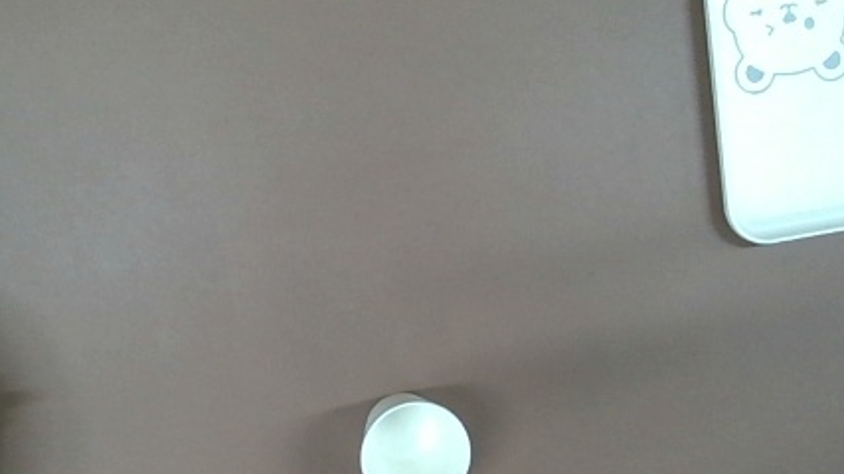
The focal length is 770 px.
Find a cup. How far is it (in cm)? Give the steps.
Location: (414, 451)
Edge pixels: (363, 443), (470, 463)
Size in the image = √((470 - 363)² + (463 - 443)²) = 109 px
Actual size ≈ 7.7 cm
Distance from the camera = focal length × actual size / size in the image = 770 × 7.7 / 109 = 54.4 cm
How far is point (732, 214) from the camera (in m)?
0.599
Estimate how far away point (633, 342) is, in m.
0.616
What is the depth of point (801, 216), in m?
0.605
